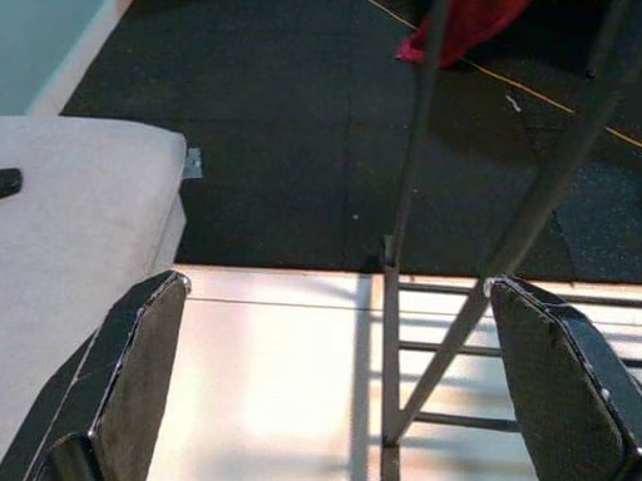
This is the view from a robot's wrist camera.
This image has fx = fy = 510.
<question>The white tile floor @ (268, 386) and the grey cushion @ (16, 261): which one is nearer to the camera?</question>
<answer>That would be the grey cushion.</answer>
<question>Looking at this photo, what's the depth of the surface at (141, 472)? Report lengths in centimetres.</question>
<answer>Roughly 8.3 cm.</answer>
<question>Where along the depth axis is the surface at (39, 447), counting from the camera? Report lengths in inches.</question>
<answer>Depth: 2.6 in.</answer>
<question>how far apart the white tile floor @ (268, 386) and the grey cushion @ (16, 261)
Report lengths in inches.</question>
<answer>Looks like 16.2 in.</answer>
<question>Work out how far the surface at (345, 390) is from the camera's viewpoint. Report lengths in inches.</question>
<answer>About 31.6 in from the camera.</answer>
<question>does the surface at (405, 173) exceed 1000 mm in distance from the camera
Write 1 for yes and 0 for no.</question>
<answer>0</answer>
